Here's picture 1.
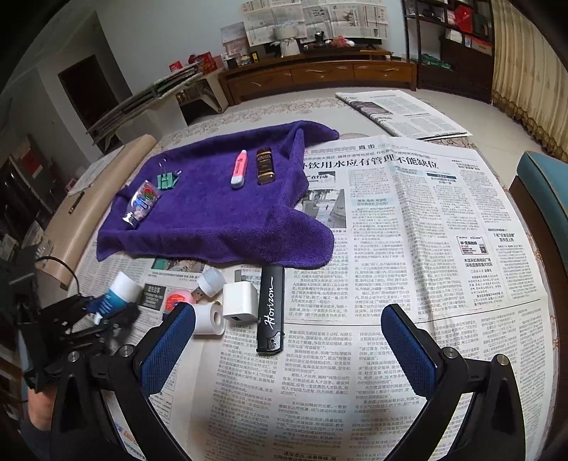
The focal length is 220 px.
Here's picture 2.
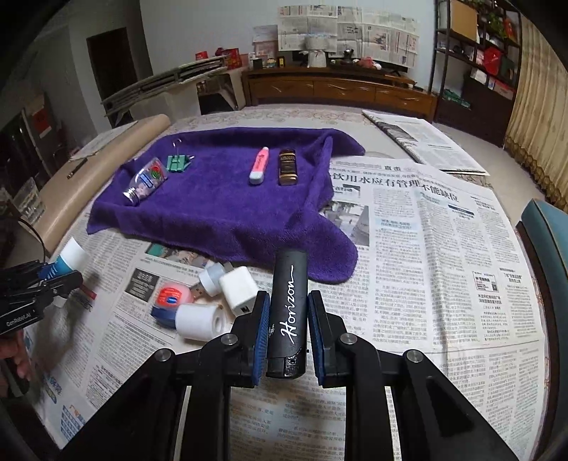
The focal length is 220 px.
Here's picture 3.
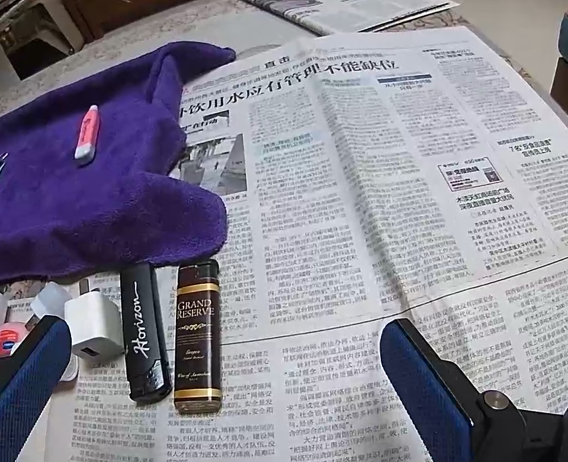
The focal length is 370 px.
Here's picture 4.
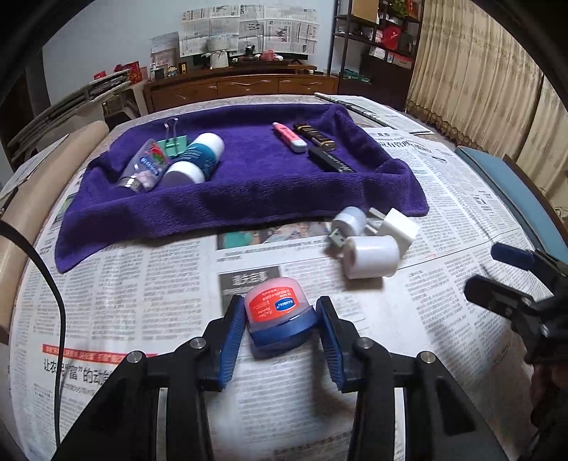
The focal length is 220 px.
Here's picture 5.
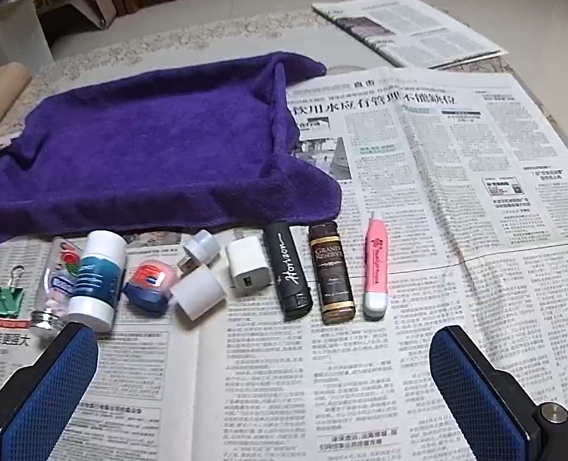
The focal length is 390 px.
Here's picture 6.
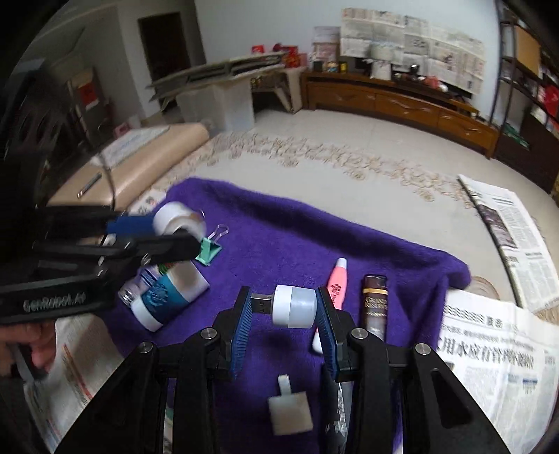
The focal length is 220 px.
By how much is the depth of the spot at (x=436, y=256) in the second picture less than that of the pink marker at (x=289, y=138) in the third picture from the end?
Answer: 5.9 centimetres
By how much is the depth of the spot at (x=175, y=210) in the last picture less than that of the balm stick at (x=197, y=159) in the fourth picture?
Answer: 2.9 centimetres
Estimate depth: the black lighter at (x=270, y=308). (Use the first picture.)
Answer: 17.0 centimetres
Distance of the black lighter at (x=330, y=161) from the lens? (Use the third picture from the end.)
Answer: 21.0 centimetres
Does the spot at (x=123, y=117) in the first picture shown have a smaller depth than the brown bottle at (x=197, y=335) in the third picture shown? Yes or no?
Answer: no
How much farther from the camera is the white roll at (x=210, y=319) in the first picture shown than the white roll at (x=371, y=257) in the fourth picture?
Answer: 3.4 centimetres
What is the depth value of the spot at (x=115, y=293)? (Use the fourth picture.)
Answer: 12.5 centimetres
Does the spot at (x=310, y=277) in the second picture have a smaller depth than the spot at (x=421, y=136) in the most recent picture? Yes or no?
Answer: yes
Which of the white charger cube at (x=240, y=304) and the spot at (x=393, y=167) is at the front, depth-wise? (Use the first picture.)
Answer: the white charger cube at (x=240, y=304)
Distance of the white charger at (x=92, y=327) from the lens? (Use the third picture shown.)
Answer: 15.8 centimetres
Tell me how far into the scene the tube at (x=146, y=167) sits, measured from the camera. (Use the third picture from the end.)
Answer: 17.5 centimetres
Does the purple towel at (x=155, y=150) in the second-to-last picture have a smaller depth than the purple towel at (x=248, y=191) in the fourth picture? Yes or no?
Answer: no
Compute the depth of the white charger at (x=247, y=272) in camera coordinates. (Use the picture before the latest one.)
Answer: 26.3 centimetres
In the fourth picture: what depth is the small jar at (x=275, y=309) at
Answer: 10.6 centimetres
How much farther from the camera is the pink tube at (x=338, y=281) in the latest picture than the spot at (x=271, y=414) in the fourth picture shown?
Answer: 8.5 centimetres
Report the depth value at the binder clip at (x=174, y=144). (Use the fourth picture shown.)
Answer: 22.4 centimetres
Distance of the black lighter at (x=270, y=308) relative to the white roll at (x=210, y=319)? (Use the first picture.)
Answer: 5.0 centimetres
